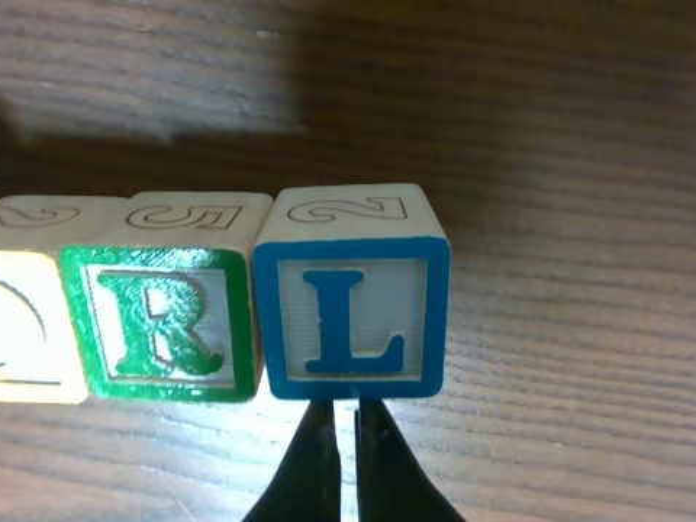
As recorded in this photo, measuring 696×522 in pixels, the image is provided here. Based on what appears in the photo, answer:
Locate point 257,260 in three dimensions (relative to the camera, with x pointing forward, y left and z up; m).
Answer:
(0.071, 0.014, 0.000)

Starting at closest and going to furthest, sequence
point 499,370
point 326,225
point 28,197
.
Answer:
point 326,225 → point 28,197 → point 499,370

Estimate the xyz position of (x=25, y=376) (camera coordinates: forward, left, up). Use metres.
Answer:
(0.081, 0.057, -0.020)

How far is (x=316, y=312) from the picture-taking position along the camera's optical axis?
74 mm

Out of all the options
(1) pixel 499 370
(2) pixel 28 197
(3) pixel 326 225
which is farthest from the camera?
(1) pixel 499 370

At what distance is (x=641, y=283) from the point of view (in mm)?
107

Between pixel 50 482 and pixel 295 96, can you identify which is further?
pixel 50 482

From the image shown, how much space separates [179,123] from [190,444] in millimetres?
86

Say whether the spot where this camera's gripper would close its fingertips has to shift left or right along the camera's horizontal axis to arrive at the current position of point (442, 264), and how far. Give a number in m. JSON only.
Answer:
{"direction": "right", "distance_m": 0.018}

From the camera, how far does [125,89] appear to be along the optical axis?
9.0 cm

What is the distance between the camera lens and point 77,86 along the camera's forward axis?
3.54 inches

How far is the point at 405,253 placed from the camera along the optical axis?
0.234ft

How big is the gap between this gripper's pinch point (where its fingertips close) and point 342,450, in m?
0.037

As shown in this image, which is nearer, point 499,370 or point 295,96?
point 295,96

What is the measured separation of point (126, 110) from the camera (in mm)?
92

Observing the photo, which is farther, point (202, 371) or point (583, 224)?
point (583, 224)

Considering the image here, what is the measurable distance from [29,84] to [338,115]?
0.061m

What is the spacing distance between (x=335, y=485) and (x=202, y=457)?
2.72 inches

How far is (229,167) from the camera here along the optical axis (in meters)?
0.096

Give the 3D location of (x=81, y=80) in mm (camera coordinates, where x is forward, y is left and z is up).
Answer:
(90, 52, 35)

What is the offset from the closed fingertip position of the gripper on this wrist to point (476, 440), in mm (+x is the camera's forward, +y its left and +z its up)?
(31, -37, -13)

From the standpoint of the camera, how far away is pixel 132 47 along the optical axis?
87mm

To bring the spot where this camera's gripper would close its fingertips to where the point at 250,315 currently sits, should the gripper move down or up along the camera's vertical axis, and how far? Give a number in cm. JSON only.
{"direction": "up", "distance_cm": 2.6}

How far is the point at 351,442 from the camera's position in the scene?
12.7cm

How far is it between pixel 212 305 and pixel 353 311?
0.074 feet

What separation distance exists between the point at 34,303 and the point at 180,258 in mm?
27
